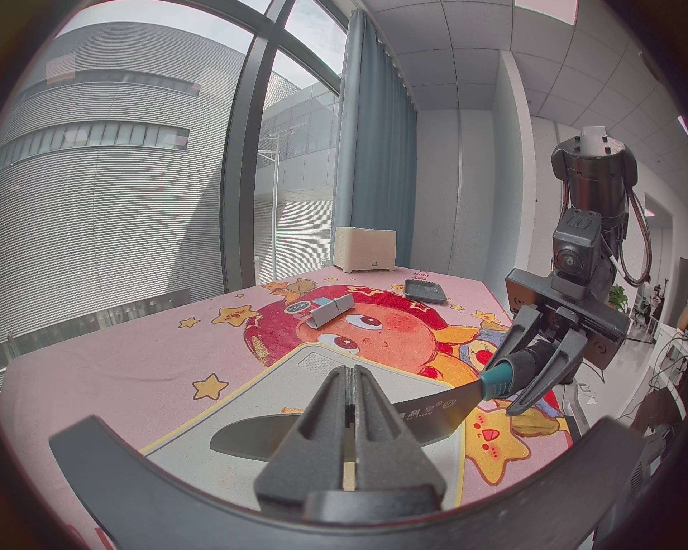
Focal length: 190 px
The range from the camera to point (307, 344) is 23.5 centimetres.
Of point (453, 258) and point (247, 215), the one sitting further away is point (453, 258).
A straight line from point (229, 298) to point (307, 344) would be 23.6 centimetres long.
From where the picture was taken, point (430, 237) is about 265.7 centimetres away.
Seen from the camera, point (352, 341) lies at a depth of 26.0 centimetres.
